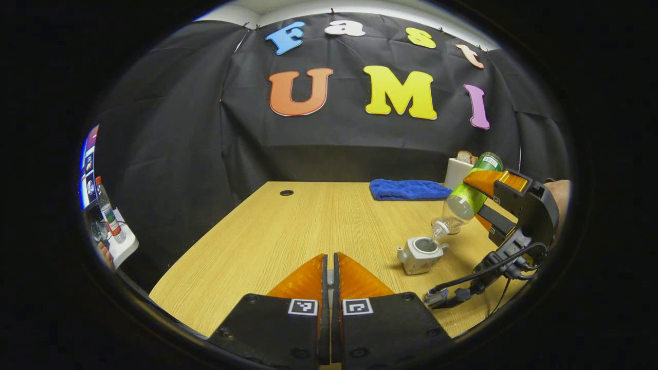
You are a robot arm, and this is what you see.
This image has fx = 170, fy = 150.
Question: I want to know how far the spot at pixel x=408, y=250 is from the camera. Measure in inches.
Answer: Somewhere near 8.2 inches.

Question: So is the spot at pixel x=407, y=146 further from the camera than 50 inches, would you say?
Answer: no

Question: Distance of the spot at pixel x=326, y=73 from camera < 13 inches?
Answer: no

